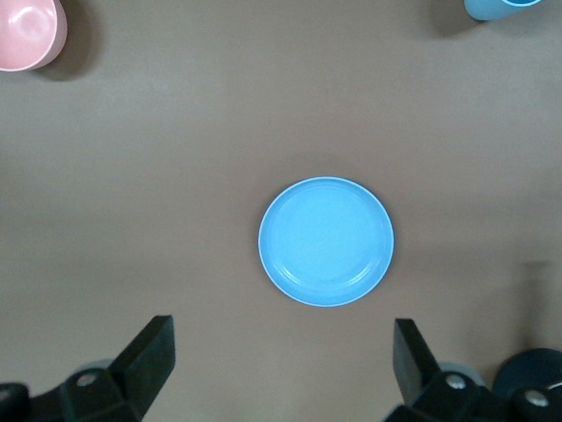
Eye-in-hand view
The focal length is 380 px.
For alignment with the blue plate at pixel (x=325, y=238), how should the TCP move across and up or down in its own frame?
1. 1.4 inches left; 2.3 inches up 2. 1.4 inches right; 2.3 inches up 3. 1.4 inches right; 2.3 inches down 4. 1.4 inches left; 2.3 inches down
3

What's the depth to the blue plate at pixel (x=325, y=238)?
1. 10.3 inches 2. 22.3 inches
2

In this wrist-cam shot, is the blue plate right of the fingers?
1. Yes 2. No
1

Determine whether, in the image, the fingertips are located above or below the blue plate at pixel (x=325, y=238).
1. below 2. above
1

